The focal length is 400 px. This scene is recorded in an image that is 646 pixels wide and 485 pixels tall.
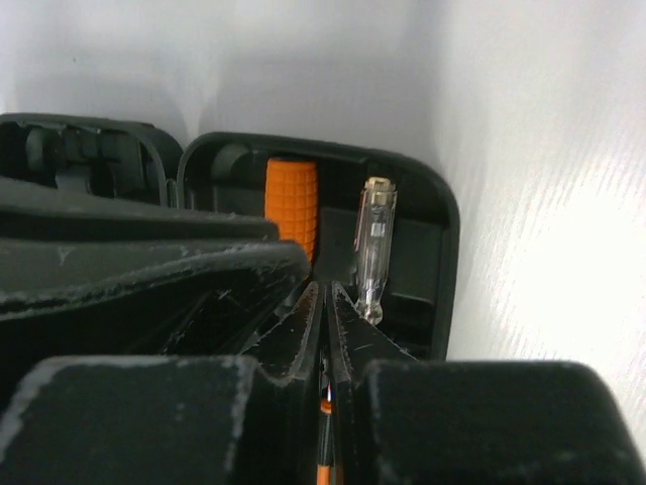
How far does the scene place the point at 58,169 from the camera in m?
0.27

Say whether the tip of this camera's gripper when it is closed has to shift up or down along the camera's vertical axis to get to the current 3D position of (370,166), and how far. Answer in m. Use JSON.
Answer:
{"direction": "up", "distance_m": 0.055}

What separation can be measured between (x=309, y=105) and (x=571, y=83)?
0.12m

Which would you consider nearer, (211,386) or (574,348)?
(211,386)

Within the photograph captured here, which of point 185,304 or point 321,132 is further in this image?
point 321,132

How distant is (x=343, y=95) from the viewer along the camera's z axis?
20.6cm

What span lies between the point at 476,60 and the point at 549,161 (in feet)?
0.18

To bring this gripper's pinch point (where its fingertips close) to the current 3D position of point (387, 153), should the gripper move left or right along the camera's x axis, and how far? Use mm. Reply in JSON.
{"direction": "right", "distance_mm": 29}

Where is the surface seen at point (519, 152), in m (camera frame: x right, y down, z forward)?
(0.087, -0.042, 0.186)

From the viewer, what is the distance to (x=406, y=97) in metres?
0.20

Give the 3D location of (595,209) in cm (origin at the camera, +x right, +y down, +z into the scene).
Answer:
(12.0, -1.5, 18.3)

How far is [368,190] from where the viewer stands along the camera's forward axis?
0.643 ft

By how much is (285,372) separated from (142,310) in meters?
0.04

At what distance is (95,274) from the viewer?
0.273 ft

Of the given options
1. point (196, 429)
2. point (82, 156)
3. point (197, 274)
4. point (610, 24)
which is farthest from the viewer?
point (82, 156)

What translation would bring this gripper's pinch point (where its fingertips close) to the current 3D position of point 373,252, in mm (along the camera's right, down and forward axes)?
(23, -13, 50)

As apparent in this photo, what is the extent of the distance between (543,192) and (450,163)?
0.04 metres

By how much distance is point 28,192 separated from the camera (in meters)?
0.09

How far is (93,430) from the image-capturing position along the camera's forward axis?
33 millimetres

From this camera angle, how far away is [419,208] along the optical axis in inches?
7.74

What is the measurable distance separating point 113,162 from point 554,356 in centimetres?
27.9

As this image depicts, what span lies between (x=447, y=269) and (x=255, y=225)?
4.00 inches

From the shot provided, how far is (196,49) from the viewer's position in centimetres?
22.7

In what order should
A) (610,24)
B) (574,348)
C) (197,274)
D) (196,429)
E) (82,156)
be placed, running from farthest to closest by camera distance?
(82,156)
(574,348)
(610,24)
(197,274)
(196,429)

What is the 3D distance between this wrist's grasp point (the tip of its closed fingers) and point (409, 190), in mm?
74

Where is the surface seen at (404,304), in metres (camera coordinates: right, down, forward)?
(0.038, 0.031, 0.209)

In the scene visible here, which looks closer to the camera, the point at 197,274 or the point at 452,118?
the point at 197,274
